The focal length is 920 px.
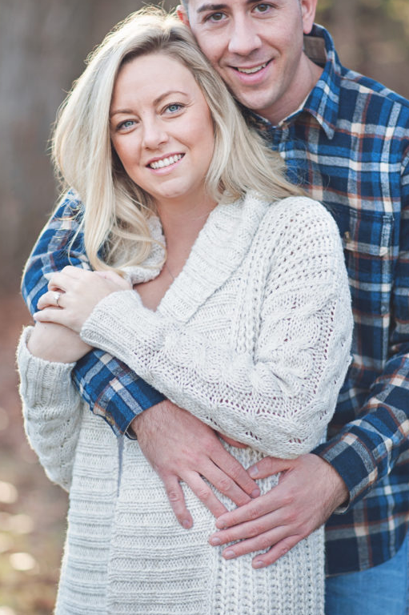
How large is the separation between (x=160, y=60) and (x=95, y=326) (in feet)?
2.33

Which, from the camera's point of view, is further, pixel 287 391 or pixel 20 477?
pixel 20 477

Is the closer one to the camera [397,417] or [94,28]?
[397,417]

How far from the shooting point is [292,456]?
2.10 metres

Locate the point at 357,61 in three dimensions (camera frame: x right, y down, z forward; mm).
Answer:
(1701, -2739, 10176)

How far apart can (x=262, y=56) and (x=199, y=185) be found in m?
0.38

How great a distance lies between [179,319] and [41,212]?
6.94 metres

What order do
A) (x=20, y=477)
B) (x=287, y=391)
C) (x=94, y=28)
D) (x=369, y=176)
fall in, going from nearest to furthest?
(x=287, y=391) → (x=369, y=176) → (x=20, y=477) → (x=94, y=28)

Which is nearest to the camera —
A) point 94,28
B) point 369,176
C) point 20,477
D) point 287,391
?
point 287,391

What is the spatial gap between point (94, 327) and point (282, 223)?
1.68 feet

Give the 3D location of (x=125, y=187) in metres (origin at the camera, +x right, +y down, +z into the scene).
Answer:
(-0.22, -0.33, 2.51)

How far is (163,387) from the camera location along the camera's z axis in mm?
2099

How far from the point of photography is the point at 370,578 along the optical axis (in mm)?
2513

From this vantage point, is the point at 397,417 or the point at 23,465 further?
the point at 23,465

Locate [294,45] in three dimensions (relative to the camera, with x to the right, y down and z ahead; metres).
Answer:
(0.24, -0.71, 2.48)

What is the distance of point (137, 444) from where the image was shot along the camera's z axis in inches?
86.3

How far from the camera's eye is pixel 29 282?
2.55m

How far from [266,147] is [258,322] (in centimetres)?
56

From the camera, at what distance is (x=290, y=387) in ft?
6.57

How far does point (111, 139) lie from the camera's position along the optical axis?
2422 mm

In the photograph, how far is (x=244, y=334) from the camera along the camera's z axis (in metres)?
2.13

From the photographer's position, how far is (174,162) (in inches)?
91.4

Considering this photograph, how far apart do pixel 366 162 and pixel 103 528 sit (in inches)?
45.4
